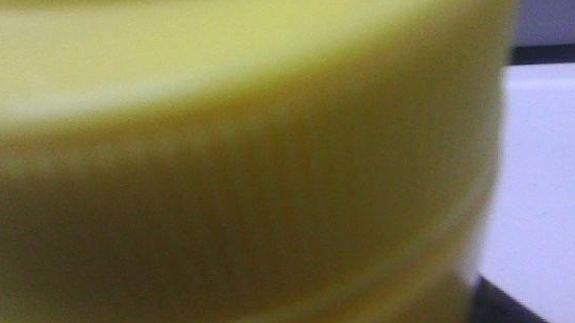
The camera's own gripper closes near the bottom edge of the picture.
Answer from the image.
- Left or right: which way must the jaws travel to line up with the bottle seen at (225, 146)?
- That's left.
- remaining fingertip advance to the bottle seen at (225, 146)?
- Approximately 3.1 inches.
